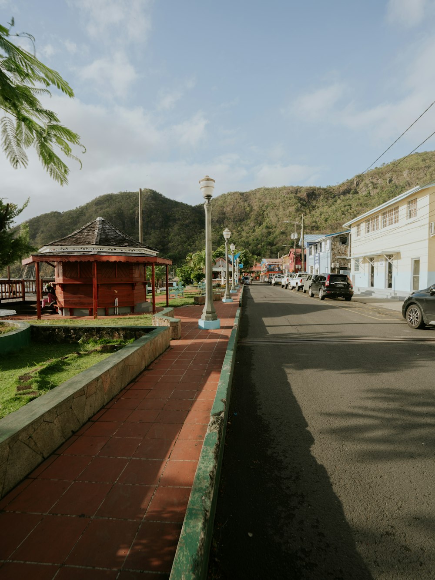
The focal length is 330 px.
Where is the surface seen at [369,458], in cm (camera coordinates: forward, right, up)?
(327, 150, -166)

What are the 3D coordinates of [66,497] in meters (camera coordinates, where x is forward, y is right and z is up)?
(2.56, -1.16, -1.60)

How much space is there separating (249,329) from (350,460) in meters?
8.01

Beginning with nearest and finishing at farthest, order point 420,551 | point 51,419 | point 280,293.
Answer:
1. point 420,551
2. point 51,419
3. point 280,293

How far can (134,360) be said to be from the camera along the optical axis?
5.37m

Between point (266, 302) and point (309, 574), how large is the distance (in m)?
19.4

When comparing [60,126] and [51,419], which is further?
[51,419]

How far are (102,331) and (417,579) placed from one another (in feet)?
23.3

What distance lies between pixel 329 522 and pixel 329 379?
3430mm

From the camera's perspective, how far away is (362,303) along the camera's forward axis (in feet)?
66.3

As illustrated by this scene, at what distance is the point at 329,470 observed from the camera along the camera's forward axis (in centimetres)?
310

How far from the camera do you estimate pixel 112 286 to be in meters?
13.5

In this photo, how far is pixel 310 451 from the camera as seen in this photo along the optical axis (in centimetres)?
344

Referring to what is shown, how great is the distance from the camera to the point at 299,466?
125 inches

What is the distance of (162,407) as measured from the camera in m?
4.25

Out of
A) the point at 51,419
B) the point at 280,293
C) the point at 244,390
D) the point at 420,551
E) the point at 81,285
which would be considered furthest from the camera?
the point at 280,293

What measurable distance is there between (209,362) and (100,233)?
10.4m

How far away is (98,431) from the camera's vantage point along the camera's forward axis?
3645mm

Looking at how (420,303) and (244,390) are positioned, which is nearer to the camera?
(244,390)

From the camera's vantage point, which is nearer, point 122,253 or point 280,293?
point 122,253

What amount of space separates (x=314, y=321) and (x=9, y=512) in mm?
11396

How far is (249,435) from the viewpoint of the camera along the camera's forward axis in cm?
379

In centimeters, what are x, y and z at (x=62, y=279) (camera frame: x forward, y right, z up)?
(1312, -612, 41)
